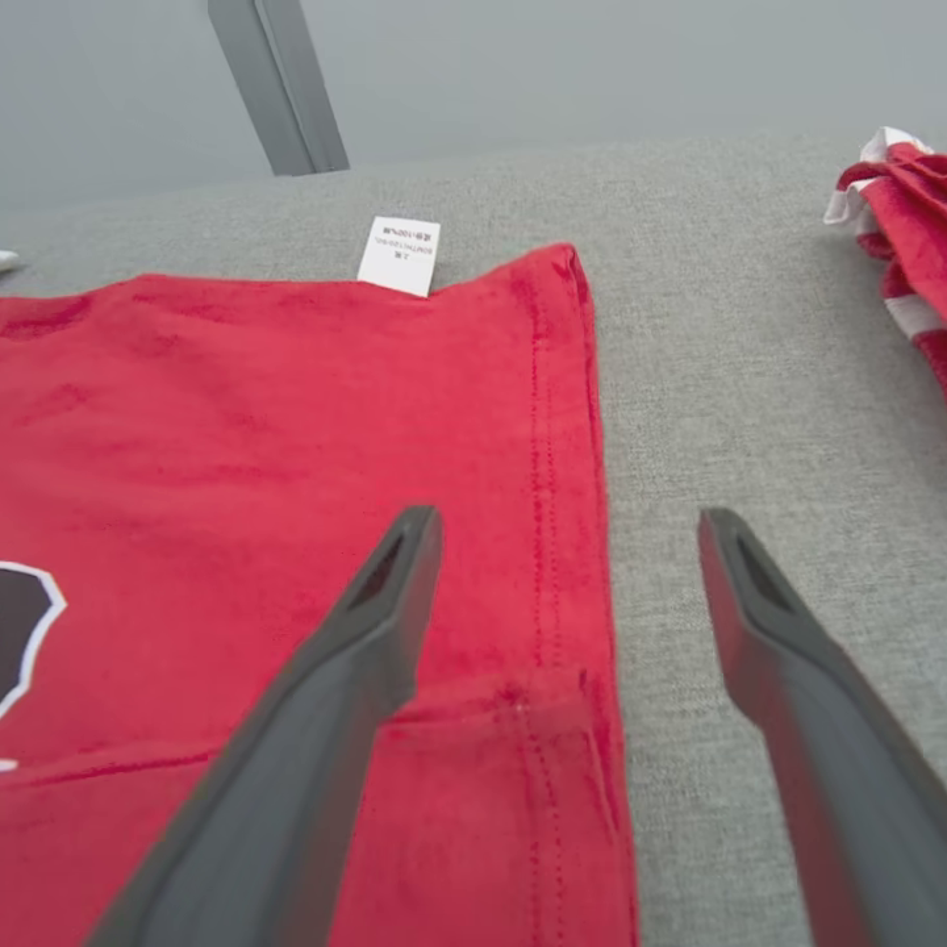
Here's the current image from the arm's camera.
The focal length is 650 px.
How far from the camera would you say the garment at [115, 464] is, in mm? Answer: 201mm
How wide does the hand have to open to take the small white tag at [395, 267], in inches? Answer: 1.0in
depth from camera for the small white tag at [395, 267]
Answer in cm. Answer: 24.2cm
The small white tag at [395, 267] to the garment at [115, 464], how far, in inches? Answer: 4.5in
